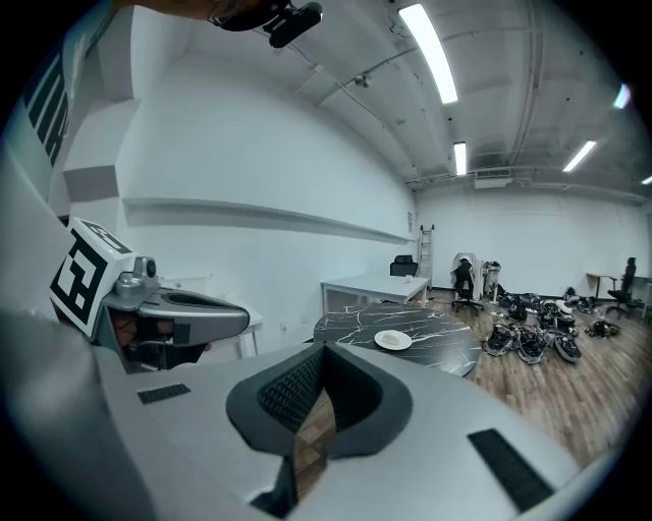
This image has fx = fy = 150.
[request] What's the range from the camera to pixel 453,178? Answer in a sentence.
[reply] From the lens, pixel 453,178 is about 287.5 centimetres away.
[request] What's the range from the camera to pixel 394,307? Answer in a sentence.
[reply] From the lens, pixel 394,307 is about 94.0 centimetres away.
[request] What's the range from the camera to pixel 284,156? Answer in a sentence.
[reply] From the lens, pixel 284,156 is about 121.2 centimetres away.
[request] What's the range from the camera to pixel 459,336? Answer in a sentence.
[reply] From the lens, pixel 459,336 is about 50.8 centimetres away.
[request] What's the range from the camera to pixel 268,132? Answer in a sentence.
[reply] From the lens, pixel 268,132 is about 107.2 centimetres away.
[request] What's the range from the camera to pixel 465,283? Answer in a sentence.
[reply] From the lens, pixel 465,283 is about 205.0 centimetres away.
